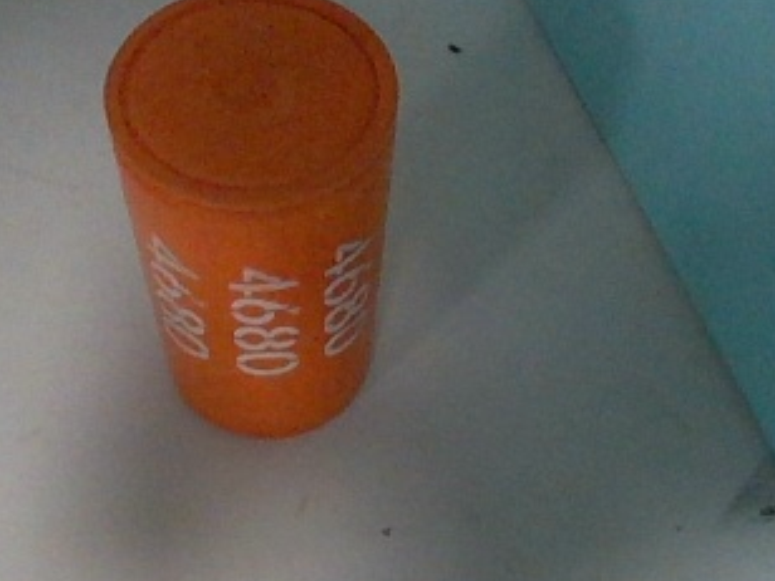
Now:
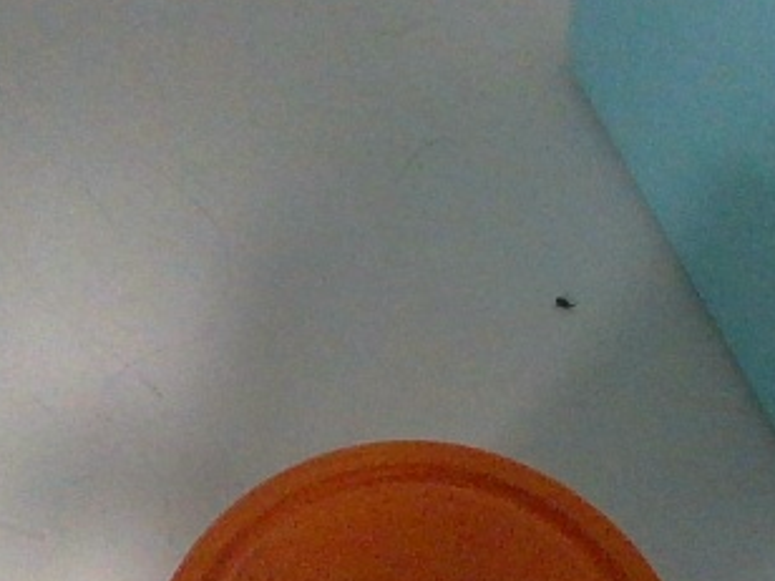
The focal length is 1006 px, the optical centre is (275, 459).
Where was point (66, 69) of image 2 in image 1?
out of view
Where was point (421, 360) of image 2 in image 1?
hidden
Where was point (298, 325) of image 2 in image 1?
hidden
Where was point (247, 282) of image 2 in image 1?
hidden
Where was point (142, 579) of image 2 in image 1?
hidden
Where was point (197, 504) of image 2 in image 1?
hidden
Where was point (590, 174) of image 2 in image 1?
out of view
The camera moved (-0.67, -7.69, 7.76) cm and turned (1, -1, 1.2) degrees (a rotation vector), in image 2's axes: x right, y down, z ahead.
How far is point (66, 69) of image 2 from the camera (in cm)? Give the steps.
In image 1: out of view, so can't triangulate
Estimated depth ≈ 22.1 cm
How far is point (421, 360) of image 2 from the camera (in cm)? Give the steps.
In image 1: hidden, so can't triangulate
Estimated depth ≈ 18.8 cm
